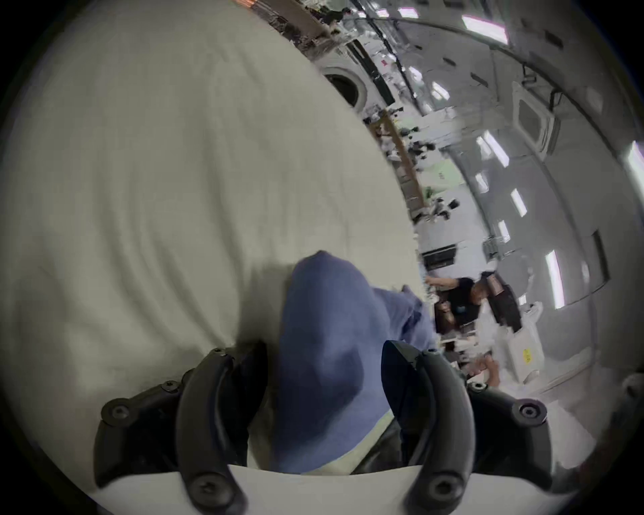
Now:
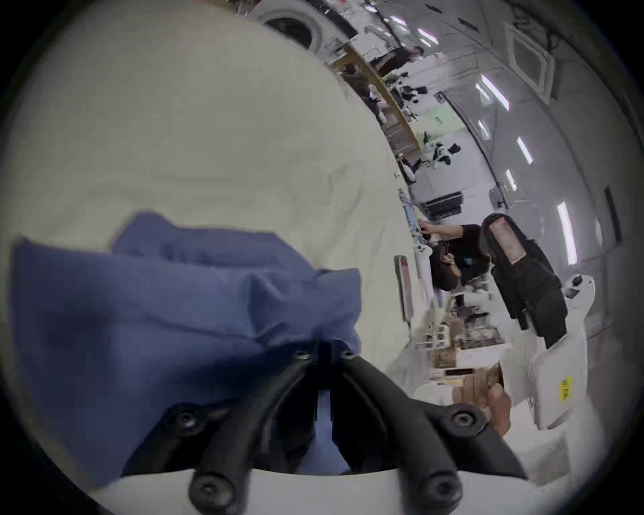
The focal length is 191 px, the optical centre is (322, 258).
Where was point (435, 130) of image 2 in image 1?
[437, 186]
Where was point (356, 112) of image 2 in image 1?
[395, 192]
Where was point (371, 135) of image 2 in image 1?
[402, 211]
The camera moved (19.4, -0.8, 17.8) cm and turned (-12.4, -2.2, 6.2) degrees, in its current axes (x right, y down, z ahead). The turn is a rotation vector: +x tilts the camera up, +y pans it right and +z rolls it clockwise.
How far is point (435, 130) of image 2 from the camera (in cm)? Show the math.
Match in image 1: (437, 186)
Lens distortion: too large to triangulate
Depth ~ 345.4 cm
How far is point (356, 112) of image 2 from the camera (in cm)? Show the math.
Match in image 1: (395, 192)
Lens distortion: too large to triangulate
Depth ~ 49.1 cm
